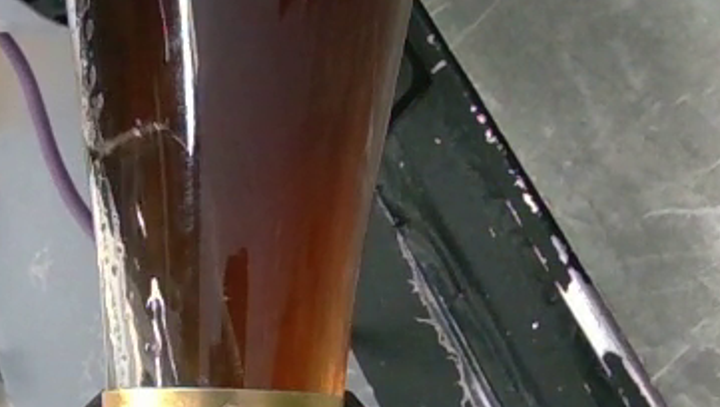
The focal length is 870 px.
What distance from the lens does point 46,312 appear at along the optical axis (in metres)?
0.635

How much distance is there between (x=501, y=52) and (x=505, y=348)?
0.116m

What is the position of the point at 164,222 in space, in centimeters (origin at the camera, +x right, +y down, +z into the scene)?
(-2.3, 0.2, 9.9)

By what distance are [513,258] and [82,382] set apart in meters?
0.378

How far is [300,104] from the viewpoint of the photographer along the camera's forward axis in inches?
4.08

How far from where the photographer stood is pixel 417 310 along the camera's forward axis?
37.5cm

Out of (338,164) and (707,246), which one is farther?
(707,246)

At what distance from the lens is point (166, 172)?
3.92 inches

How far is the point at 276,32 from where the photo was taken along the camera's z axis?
0.103 meters

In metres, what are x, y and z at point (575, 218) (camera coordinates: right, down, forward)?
(0.079, 0.006, 0.331)

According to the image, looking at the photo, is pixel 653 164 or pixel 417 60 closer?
pixel 653 164

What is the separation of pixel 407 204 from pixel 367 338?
6.5 centimetres

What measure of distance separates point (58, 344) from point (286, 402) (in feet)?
1.873

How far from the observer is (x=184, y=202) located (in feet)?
0.325

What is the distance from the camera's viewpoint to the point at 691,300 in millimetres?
301

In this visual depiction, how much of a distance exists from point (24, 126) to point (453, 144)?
1.355ft

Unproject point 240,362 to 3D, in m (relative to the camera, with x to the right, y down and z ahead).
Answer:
(-0.014, 0.019, 0.099)

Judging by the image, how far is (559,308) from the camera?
1.097 feet

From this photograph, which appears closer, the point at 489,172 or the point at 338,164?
the point at 338,164

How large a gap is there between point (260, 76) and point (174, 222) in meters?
0.020

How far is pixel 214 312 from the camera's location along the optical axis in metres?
0.099

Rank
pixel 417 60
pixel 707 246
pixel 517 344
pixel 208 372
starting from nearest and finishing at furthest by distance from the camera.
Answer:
pixel 208 372, pixel 707 246, pixel 517 344, pixel 417 60

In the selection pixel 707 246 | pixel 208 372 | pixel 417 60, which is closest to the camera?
pixel 208 372
